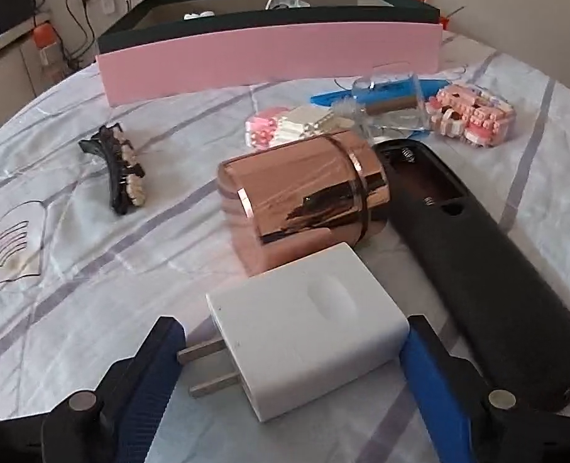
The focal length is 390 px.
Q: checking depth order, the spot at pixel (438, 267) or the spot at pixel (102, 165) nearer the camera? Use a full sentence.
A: Of the two, the spot at pixel (438, 267) and the spot at pixel (102, 165), the one nearest the camera is the spot at pixel (438, 267).
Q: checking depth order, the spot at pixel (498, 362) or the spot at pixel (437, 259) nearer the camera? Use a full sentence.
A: Of the two, the spot at pixel (498, 362) and the spot at pixel (437, 259), the one nearest the camera is the spot at pixel (498, 362).
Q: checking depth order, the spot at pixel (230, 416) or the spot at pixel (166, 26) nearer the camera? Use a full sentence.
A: Of the two, the spot at pixel (230, 416) and the spot at pixel (166, 26), the one nearest the camera is the spot at pixel (230, 416).
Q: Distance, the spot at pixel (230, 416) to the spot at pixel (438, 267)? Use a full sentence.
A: The direct distance between the spot at pixel (230, 416) and the spot at pixel (438, 267) works out to 8.7 cm.
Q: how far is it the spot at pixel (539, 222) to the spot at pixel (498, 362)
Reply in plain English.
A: Straight-line distance, the spot at pixel (539, 222) to the spot at pixel (498, 362): 8.9 cm.
